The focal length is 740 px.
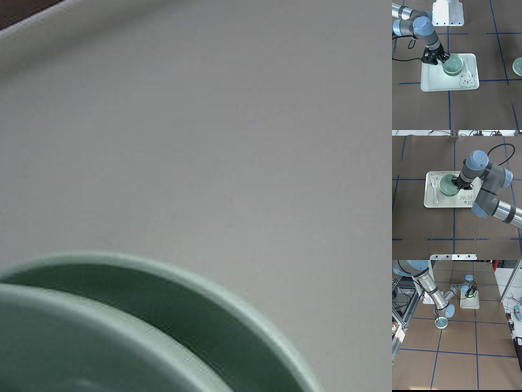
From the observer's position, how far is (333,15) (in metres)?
0.225

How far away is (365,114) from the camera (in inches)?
8.78

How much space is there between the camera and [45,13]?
250 millimetres

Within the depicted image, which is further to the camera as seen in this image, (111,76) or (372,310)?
(111,76)

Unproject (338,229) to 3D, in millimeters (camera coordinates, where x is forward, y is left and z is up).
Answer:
(226, -44, -10)

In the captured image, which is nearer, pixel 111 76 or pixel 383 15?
pixel 383 15

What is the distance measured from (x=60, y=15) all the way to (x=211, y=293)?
4.08 inches

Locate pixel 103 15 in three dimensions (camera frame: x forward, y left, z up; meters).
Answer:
(0.247, 0.030, 0.059)

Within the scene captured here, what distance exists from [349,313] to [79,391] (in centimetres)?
8.5

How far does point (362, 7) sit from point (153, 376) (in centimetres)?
12.4

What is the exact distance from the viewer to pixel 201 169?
0.238 meters

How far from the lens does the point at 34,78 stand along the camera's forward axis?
25.5 cm

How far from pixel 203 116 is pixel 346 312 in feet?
0.250

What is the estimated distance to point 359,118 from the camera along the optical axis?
0.733 feet

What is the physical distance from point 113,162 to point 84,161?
0.034 feet

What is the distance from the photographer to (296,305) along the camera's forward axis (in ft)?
0.754

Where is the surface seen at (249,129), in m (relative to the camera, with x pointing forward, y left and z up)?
(0.234, -0.017, 0.021)

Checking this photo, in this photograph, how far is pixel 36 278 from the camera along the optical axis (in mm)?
255

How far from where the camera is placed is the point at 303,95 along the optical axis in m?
0.228

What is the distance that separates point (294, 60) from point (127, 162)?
6.4 centimetres
